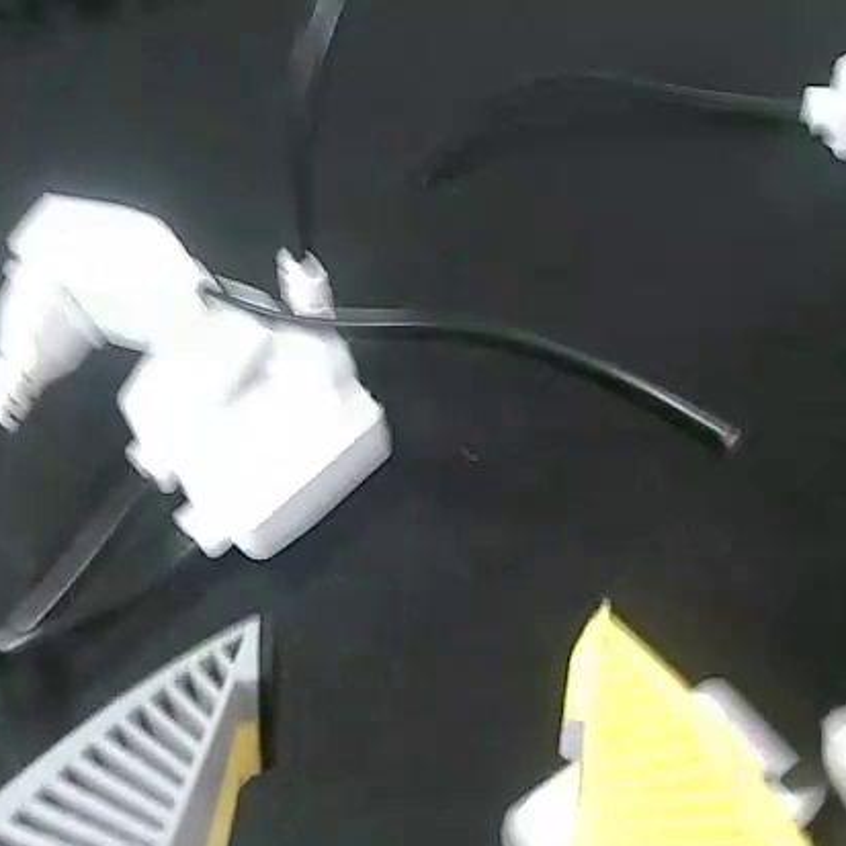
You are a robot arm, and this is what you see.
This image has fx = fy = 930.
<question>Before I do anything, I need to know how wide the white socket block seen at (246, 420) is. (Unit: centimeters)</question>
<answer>6.0cm wide.</answer>
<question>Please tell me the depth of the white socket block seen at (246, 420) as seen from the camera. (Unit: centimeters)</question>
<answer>Estimated at 23.7cm.</answer>
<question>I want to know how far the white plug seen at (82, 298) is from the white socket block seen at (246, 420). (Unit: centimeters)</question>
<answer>They're about 5.5cm apart.</answer>
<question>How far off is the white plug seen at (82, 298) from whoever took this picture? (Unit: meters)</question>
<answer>I'd estimate 0.244m.</answer>
